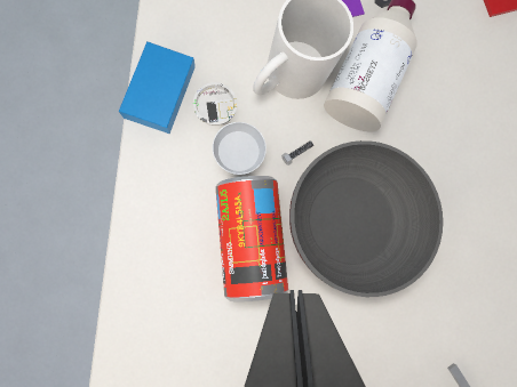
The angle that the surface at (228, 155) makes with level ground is 0°.
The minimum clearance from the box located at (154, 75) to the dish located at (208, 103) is 1.2 cm.
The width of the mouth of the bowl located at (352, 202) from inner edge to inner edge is 15.0 cm.
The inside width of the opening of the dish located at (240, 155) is 5.7 cm.
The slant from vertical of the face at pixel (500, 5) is 89°.
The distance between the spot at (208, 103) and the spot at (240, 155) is 7.2 cm.
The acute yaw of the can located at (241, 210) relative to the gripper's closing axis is 83°.
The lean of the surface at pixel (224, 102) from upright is 89°.
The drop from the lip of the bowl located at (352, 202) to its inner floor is 5.7 cm.
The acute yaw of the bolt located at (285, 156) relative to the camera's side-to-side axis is 33°.
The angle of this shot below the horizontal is 81°.
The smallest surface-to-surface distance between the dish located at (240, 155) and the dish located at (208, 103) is 0.8 cm.
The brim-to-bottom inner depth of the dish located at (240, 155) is 1.6 cm.
